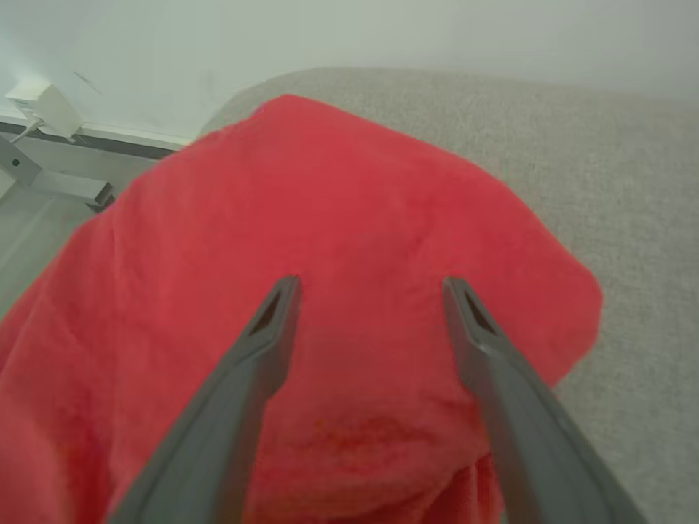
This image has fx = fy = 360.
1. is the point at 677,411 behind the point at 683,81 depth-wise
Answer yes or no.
no
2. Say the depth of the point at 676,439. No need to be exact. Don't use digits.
ninety-seven millimetres
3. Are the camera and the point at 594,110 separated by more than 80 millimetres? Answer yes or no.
yes
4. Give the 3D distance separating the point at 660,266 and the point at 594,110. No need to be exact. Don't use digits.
ninety-six millimetres
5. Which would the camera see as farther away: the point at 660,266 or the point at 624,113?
the point at 624,113
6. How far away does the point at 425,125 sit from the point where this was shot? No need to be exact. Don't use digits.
one hundred seventy-eight millimetres
